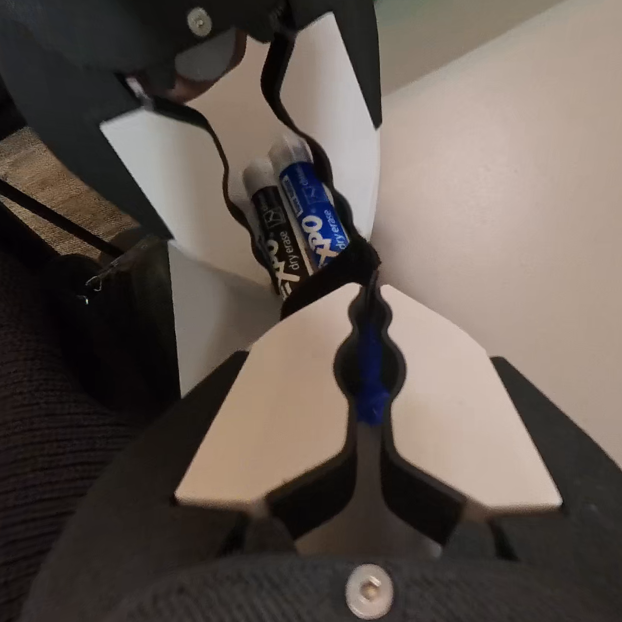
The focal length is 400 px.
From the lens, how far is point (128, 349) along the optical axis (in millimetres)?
292

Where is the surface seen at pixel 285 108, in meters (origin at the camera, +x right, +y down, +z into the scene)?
(-0.007, -0.064, 0.132)

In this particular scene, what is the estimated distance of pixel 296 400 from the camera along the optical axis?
0.09 m

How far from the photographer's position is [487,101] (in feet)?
0.67

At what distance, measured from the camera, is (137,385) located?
0.24 m

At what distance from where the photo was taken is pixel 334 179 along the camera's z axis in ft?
0.50

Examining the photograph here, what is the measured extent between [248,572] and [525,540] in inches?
1.56

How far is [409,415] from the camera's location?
3.09 inches

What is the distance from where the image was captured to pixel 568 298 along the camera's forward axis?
0.15m

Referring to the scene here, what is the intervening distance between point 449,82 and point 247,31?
0.479 ft

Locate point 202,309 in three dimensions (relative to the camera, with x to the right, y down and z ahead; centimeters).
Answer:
(-5.4, 0.0, 22.1)

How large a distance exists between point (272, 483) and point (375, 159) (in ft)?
0.41

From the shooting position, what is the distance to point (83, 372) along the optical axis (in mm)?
234

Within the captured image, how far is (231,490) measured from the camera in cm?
6.9

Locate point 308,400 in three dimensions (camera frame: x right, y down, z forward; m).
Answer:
(0.000, 0.019, 0.084)

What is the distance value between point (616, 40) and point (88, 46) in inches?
9.33
